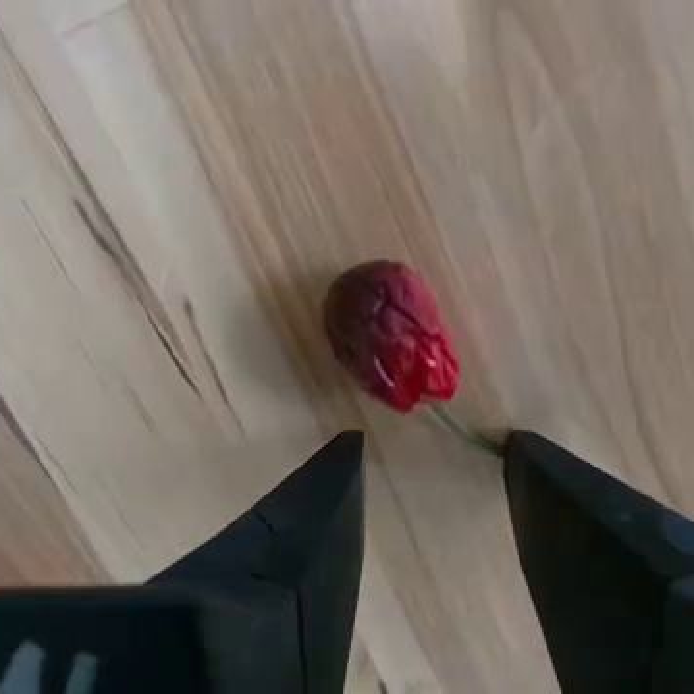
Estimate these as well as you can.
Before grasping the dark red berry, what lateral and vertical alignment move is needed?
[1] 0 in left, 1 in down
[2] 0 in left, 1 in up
2
